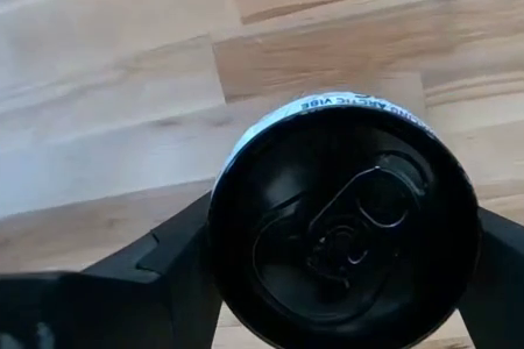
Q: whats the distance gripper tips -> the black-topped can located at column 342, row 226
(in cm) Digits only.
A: 2.5
